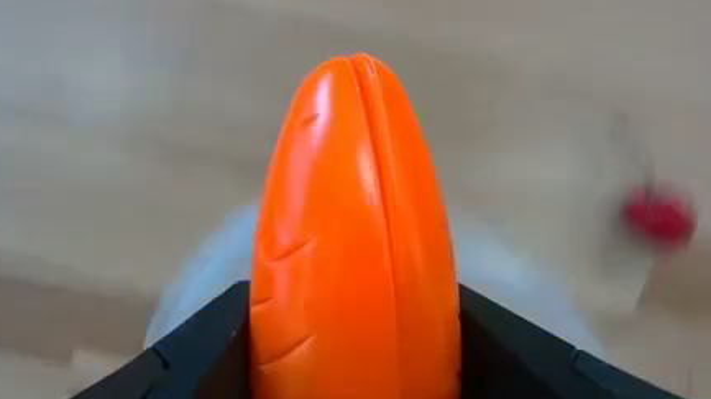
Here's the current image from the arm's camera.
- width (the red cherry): 1 in
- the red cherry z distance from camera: 8 in
